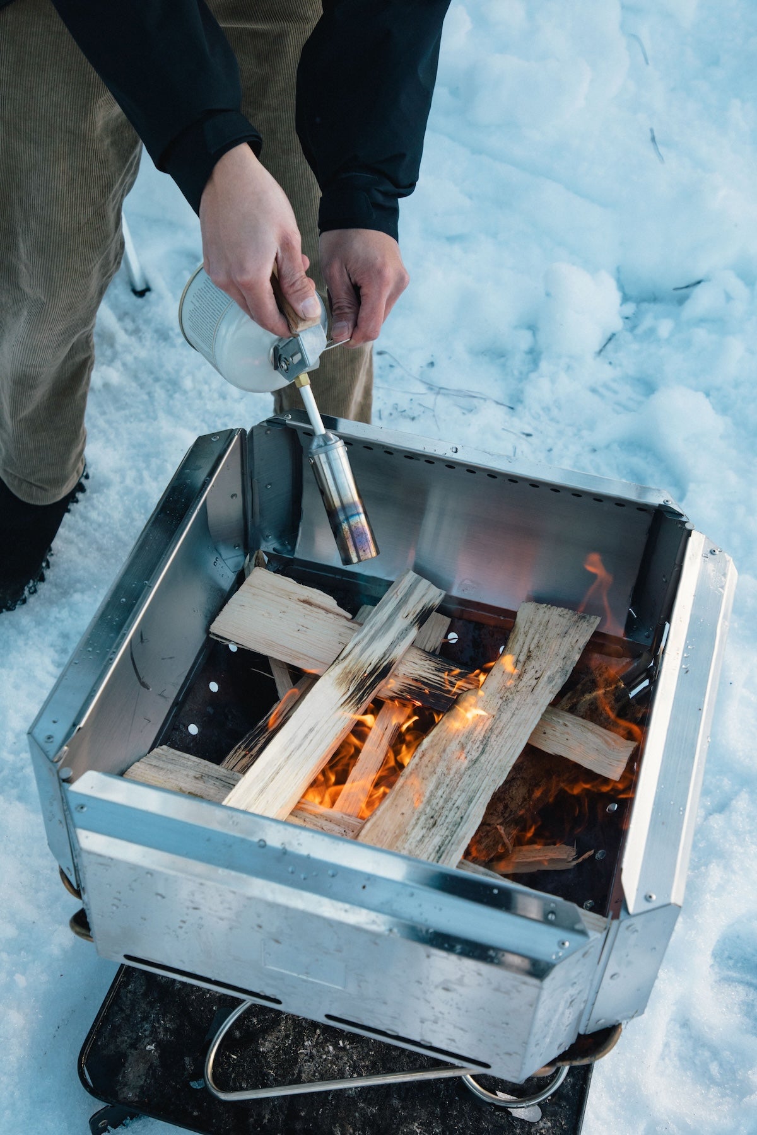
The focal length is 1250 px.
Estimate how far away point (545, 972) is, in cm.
72.8
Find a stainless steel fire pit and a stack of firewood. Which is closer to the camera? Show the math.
Stainless steel fire pit: at (336, 886), depth ≈ 74.3 cm
Stack of firewood: at (395, 692), depth ≈ 96.7 cm
Depths: 74.3 < 96.7
Answer: stainless steel fire pit
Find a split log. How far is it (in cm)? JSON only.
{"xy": [411, 680], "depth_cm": 97.3}
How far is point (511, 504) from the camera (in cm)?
99.8
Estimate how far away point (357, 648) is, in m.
0.98
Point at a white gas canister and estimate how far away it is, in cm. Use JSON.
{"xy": [227, 336], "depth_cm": 86.7}
